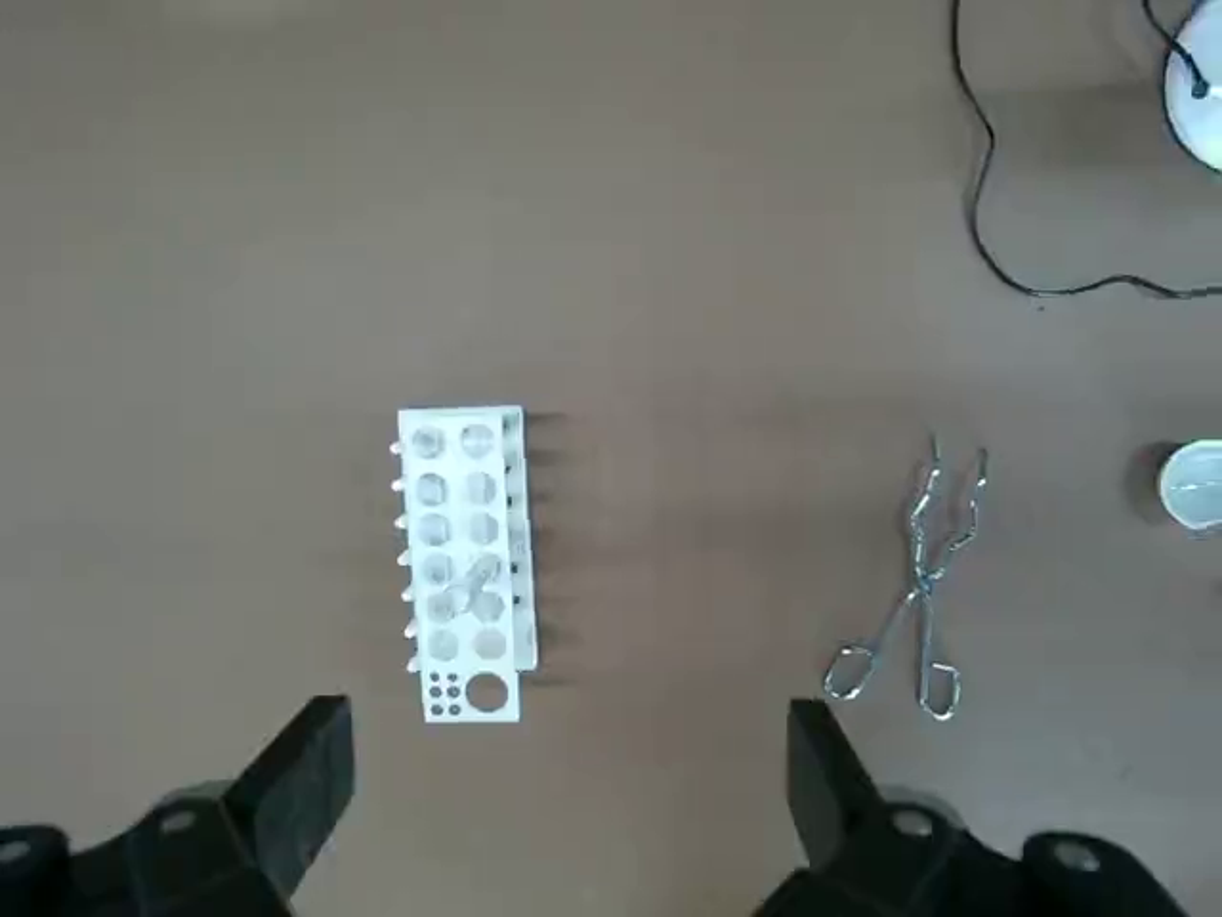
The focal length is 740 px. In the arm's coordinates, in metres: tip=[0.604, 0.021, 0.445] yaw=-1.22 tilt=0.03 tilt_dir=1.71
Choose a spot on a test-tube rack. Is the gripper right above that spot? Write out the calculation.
Test-tube rack: pixel (466, 562)
Going straight down, the gripper lands at: (627, 464)
Error right in the picture ≈ -0.111 m
Error up in the picture ≈ -0.058 m
Picture right, in the arm's axes = (cos(yaw), sin(yaw)) = (cos(-1.22), sin(-1.22)) = (0.344, -0.939)
Picture up, in the arm's axes = (-sin(yaw), cos(yaw)) = (0.939, 0.344)
Move = error right · picture right + error up · picture up = -0.111 · (0.344, -0.939) + (-0.058) · (0.939, 0.344) = (-0.093, 0.084) m
Target = tip + move = (0.604, 0.021) + (-0.093, 0.084) = (0.511, 0.105) m
Length of the move = √((-0.093)² + 0.084²) = 0.125 m
Lined up (within 0.02 m)? 0.125 ≥ 0.02, so no
